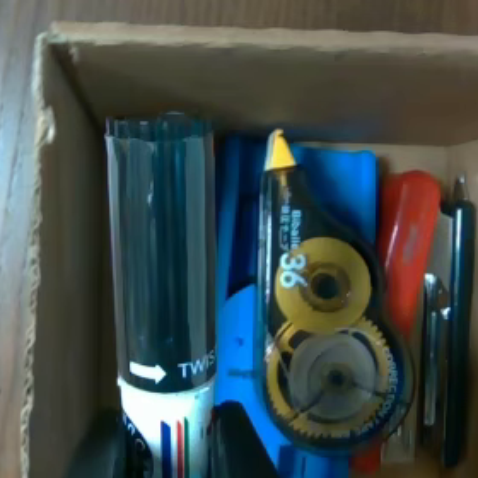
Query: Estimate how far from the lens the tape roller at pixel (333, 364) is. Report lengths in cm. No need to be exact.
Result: 16
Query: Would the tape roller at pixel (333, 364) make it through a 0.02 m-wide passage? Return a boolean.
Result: false
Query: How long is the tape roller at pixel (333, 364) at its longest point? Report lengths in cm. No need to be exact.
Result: 8
